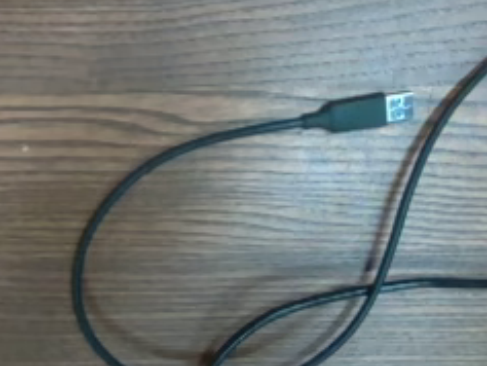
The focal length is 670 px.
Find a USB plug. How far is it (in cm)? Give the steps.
Pixel: (368, 112)
Endpoints: (302, 122), (412, 104)
Size in pixels = √((412 − 302)² + (122 − 104)²) = 111 px
Physical size ≈ 5.0 cm
Distance = focal length × physical size / size in pixels = 670 × 5.0 / 111 = 30.2 cm
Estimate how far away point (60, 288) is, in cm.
30.1
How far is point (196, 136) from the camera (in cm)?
29.5
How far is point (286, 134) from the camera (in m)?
0.298
